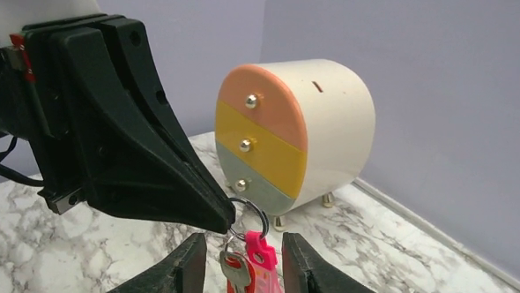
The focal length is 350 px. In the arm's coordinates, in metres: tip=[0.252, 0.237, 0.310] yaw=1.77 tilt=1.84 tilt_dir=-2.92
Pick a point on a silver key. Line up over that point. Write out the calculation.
Silver key: at (239, 275)
Spot straight below the gripper: below the image
Gap right in the image ≈ 0.001 m
Gap up in the image ≈ 0.030 m
Image right, in the arm's axes = (cos(yaw), sin(yaw)) = (cos(1.77), sin(1.77)) = (-0.198, 0.980)
Image up, in the arm's axes = (-sin(yaw), cos(yaw)) = (-0.980, -0.198)
Move = gap right × image right + gap up × image up = 0.001 × (-0.198, 0.980) + 0.030 × (-0.980, -0.198) = (-0.030, -0.005) m
Goal = tip + move = (0.252, 0.237) + (-0.030, -0.005) = (0.222, 0.232) m
Length of the move = √((-0.030)² + (-0.005)²) = 0.030 m
Lined up before the move (within 0.02 m)? 0.030 ≥ 0.02, so no
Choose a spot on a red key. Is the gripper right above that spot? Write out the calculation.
Red key: at (249, 290)
Spot straight below the gripper: below the image
Gap right in the image ≈ 0.009 m
Gap up in the image ≈ 0.029 m
Image right, in the arm's axes = (cos(yaw), sin(yaw)) = (cos(1.77), sin(1.77)) = (-0.198, 0.980)
Image up, in the arm's axes = (-sin(yaw), cos(yaw)) = (-0.980, -0.198)
Move = gap right × image right + gap up × image up = 0.009 × (-0.198, 0.980) + 0.029 × (-0.980, -0.198) = (-0.030, 0.003) m
Goal = tip + move = (0.252, 0.237) + (-0.030, 0.003) = (0.222, 0.240) m
Length of the move = √((-0.030)² + 0.003²) = 0.030 m
Lined up (within 0.02 m)? 0.030 ≥ 0.02, so no
